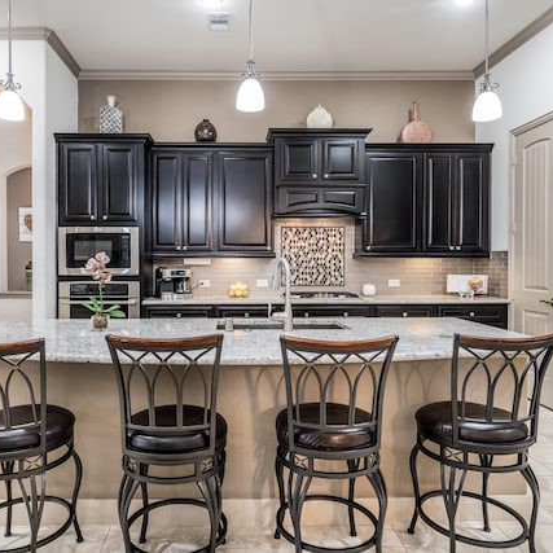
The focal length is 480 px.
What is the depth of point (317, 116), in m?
4.996
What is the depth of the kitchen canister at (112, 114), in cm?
480.9
